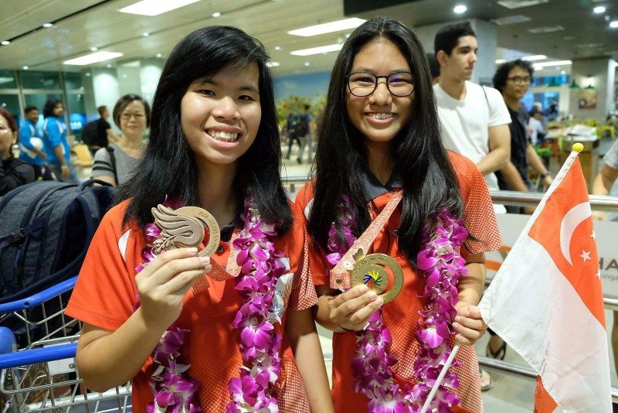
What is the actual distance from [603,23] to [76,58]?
1378 cm

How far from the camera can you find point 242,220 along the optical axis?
4.24 feet

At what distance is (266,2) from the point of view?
8.24 metres

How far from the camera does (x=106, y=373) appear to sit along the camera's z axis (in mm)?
1077

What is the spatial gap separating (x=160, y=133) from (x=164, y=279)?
0.44 meters

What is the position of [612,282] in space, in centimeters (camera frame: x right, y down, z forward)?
(158, 40, 239)

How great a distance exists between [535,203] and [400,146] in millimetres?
1300

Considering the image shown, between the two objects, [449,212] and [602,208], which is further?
[602,208]

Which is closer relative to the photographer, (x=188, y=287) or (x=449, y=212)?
(x=188, y=287)

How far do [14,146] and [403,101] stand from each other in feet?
11.6

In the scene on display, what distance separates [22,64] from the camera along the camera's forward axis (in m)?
15.2

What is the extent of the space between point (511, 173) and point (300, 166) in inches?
418

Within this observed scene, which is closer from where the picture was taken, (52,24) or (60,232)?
(60,232)

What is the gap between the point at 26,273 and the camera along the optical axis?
6.89 ft

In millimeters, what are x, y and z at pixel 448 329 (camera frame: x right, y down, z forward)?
(413, 363, 1366)

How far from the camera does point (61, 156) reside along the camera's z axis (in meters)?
7.28

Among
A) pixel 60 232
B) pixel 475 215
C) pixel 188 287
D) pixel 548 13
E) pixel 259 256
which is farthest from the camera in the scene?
pixel 548 13

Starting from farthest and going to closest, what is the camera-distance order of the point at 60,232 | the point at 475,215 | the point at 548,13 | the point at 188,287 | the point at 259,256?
the point at 548,13 > the point at 60,232 > the point at 475,215 > the point at 259,256 > the point at 188,287

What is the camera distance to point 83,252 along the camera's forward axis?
208 cm

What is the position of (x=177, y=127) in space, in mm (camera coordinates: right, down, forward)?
(-346, -208, 1212)

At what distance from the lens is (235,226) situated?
128 centimetres

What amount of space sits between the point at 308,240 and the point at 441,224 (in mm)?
407

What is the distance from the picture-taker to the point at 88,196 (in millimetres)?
2150
